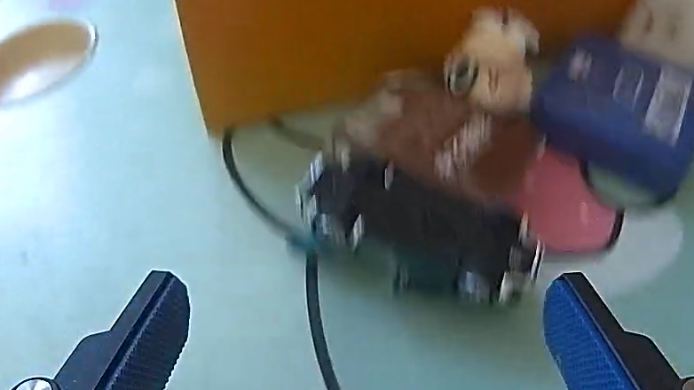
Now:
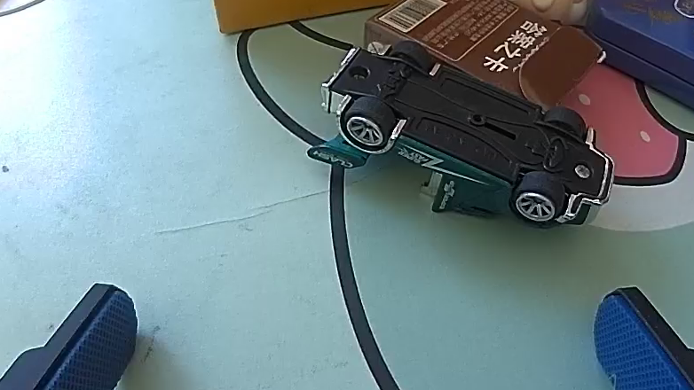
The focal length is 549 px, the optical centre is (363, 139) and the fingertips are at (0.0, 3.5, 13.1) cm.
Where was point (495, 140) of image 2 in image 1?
[441, 232]
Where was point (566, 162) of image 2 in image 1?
[502, 248]
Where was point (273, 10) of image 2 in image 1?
[252, 106]
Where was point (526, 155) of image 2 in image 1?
[468, 243]
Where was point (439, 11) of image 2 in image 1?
[396, 117]
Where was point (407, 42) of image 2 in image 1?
[367, 150]
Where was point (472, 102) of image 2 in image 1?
[422, 201]
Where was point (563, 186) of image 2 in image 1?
[499, 268]
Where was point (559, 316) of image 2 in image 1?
[499, 374]
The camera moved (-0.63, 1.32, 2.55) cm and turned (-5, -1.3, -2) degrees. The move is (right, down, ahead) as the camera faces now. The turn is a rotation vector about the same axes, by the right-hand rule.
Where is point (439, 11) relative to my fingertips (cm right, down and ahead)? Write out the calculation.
Same point in image 1: (396, 117)
Lens distortion: small
Corrected for the turn = (396, 117) rotated by (5, 1.3, 2) degrees = (410, 70)
Disparity in y = 70 − 11 = 59 px
Pixels from centre = 70 − 139 = -69 px
Depth = (focal length × move down − pixels from centre × move ahead) / disparity = (549 × 1.32 − (-69) × 2.55) / 59 = (724.68 − (-175.95)) / 59 = 900.63 / 59 = 15.3 cm
Right of the camera ≈ 2.2 cm
Down from the camera ≈ -3.7 cm
From the fingertips = (right, down, depth) − fingertips = (2.2, -3.7, 15.3) − (0.0, 3.5, 13.1) = (2.2, -7.2, 2.2) cm
Between the fingers? no
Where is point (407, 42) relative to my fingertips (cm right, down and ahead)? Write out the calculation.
Same point in image 1: (367, 150)
Lens distortion: small
Corrected for the turn = (367, 150) rotated by (5, 1.3, 2) degrees = (380, 102)
Disparity in y = 102 − 42 = 60 px
Pixels from centre = 102 − 139 = -37 px
Depth = (focal length × move down − pixels from centre × move ahead) / disparity = (549 × 1.32 − (-37) × 2.55) / 60 = (724.68 − (-94.35)) / 60 = 819.03 / 60 = 13.7 cm
Right of the camera = (x − centre x) × depth / focal length = (407 − 363) × 13.7 / 549 = 1.1 cm
Down from the camera = (y − centre y) × depth / focal length = (42 − 139) × 13.7 / 549 = -2.4 cm
From the fingertips = (right, down, depth) − fingertips = (1.1, -2.4, 13.7) − (0.0, 3.5, 13.1) = (1.1, -5.9, 0.6) cm
Between the fingers? no
